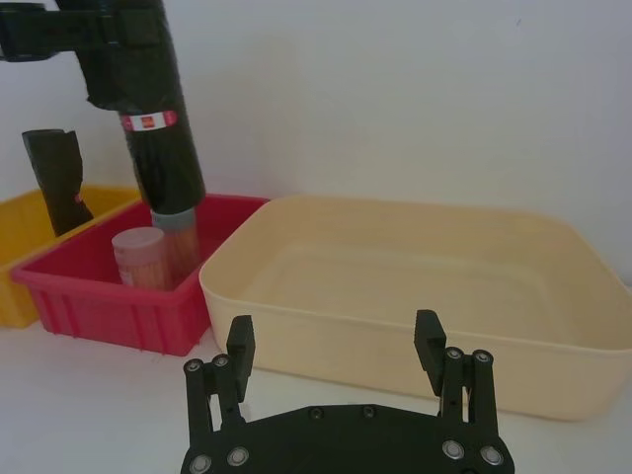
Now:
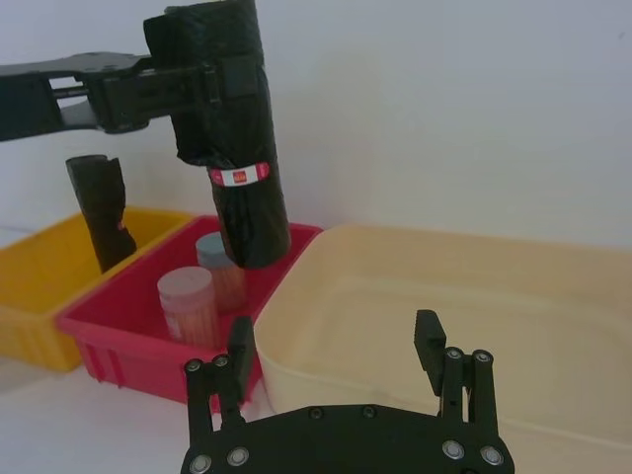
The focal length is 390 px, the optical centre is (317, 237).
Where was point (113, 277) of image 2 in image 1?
[68, 239]
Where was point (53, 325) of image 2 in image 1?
[8, 277]
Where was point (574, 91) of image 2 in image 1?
[482, 71]
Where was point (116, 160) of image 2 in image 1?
[72, 133]
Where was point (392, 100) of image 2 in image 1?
[331, 79]
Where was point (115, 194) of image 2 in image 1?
[71, 164]
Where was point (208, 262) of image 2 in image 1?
[162, 224]
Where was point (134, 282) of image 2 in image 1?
[90, 245]
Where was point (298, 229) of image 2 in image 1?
[246, 200]
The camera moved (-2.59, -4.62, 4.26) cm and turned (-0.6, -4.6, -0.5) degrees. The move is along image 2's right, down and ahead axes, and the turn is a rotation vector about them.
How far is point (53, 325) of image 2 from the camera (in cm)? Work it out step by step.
Same point in image 1: (8, 277)
Lens distortion: small
Without the rotation = (8, 277) rotated by (0.6, 4.6, 0.5) degrees = (56, 268)
Shift in y = 268 − 325 = -57 px
Pixels from centre = 268 − 237 = 31 px
Depth = (focal length × move down − pixels from centre × move ahead) ÷ shift = (390 × (-4.62) − 31 × 4.26) ÷ (-57) = (-1801.8 − 132.06) ÷ (-57) = -1933.86 ÷ (-57) = 33.9 cm
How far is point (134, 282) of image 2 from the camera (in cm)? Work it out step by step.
Same point in image 1: (90, 245)
Lens distortion: small
Without the rotation = (90, 245) rotated by (0.6, 4.6, 0.5) degrees = (130, 239)
Shift in y = 239 − 282 = -43 px
Pixels from centre = 239 − 237 = 2 px
Depth = (focal length × move down − pixels from centre × move ahead) ÷ shift = (390 × (-4.62) − 2 × 4.26) ÷ (-43) = (-1801.8 − 8.52) ÷ (-43) = -1810.32 ÷ (-43) = 42.1 cm
